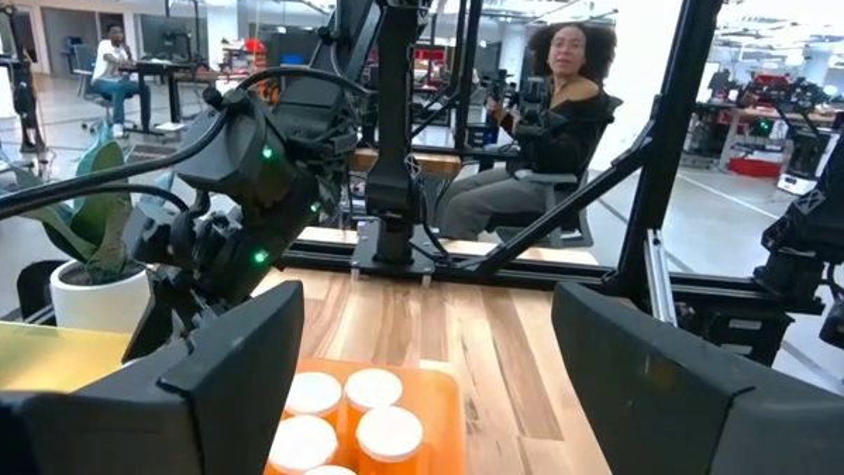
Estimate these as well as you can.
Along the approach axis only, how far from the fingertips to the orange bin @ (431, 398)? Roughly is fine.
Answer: 20 cm
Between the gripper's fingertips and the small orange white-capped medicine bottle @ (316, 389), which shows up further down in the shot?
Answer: The small orange white-capped medicine bottle @ (316, 389)
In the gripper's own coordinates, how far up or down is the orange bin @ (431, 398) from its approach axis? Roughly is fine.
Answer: Down 20 cm
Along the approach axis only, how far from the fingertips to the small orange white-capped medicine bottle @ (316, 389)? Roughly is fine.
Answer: 19 cm
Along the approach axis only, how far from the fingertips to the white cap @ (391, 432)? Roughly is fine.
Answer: 15 cm
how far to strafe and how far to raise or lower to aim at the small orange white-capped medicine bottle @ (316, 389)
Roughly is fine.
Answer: Left 7 cm and down 19 cm
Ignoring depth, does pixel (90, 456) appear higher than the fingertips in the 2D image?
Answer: No
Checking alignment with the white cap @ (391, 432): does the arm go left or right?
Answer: Left
